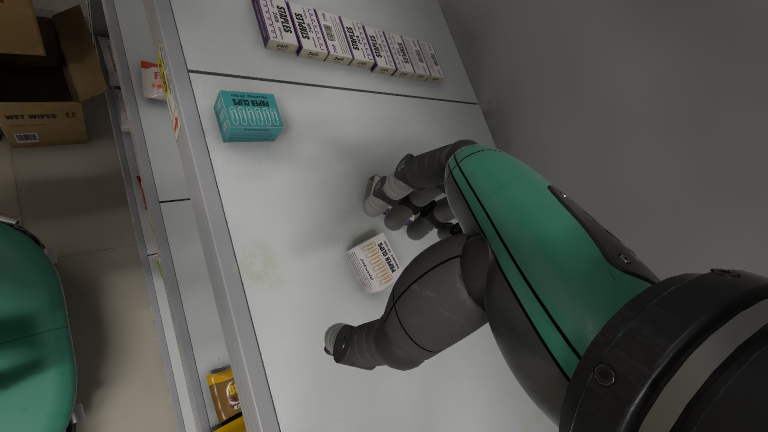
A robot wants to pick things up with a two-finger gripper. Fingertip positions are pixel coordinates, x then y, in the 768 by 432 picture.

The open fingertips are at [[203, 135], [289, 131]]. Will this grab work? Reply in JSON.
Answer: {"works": true}

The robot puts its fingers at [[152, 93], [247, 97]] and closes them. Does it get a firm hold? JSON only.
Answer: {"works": false, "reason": "finger_hits_object"}

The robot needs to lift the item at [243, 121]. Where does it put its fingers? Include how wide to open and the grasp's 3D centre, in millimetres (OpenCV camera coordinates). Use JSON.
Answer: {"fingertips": [[204, 95], [285, 139]], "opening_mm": 84, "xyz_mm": [-139, -99, 342]}

